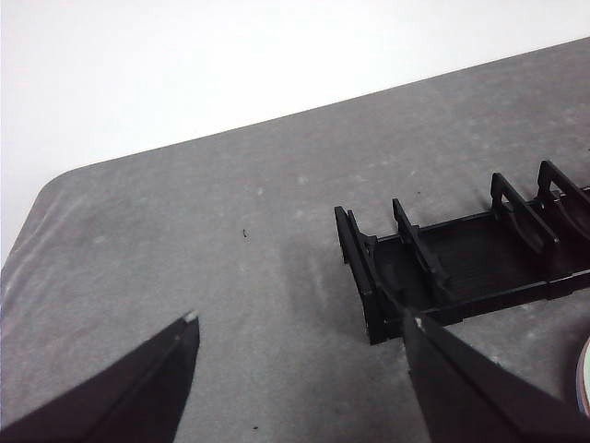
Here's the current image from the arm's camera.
Query: What's the forward offset of the black rack at 519,253 from the fingertips along the tool axis?
Result: The black rack at 519,253 is 0.292 metres ahead.
Query: how much do we shift the wrist sideways to center the fingers on the black rack at 519,253
Result: My estimate is 0.224 metres to the right.
